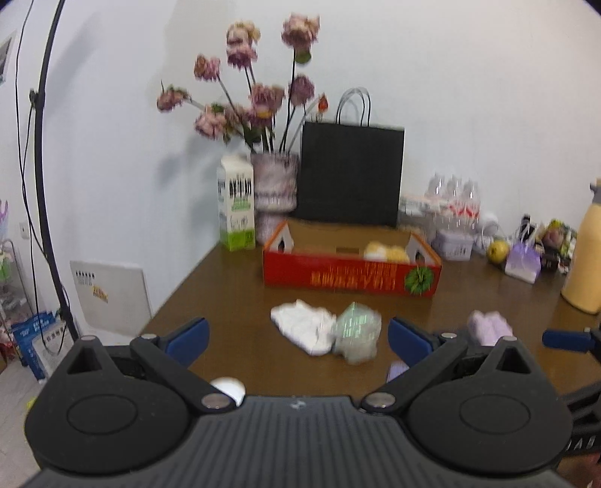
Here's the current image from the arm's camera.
**Question:** The spot at pixel <291, 85> from the spot at pixel <278, 262>, distance (inches)?
**Answer:** Just about 15.0 inches.

**Question:** camera to the spot at pixel <78, 285> distance pls
Use inches.
**Answer:** I'd estimate 37.4 inches.

**Question:** Tell me how far into the scene the spot at pixel <329, 361> sits, measured from the camera. Use inches.
**Answer:** Maybe 13.0 inches.

